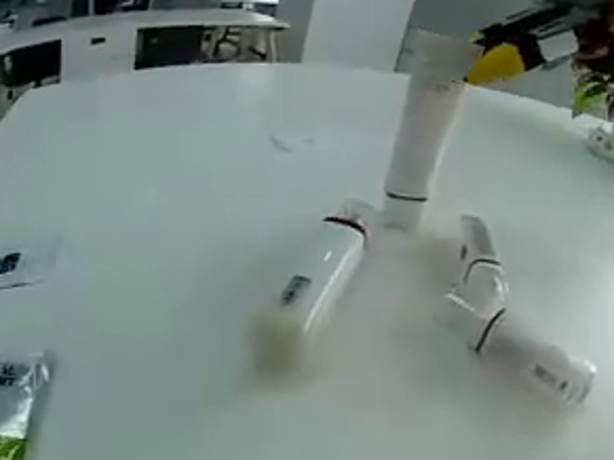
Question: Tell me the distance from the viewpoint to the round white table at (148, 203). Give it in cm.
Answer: The camera is 41.4cm from the round white table at (148, 203).

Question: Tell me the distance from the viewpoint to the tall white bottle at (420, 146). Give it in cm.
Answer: The camera is 38.3cm from the tall white bottle at (420, 146).

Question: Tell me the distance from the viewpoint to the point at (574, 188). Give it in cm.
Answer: The camera is 63.5cm from the point at (574, 188).

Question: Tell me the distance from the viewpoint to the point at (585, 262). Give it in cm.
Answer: The camera is 42.0cm from the point at (585, 262).

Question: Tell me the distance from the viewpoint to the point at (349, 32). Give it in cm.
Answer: The camera is 261.5cm from the point at (349, 32).

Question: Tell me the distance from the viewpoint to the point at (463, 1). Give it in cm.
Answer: The camera is 292.6cm from the point at (463, 1).

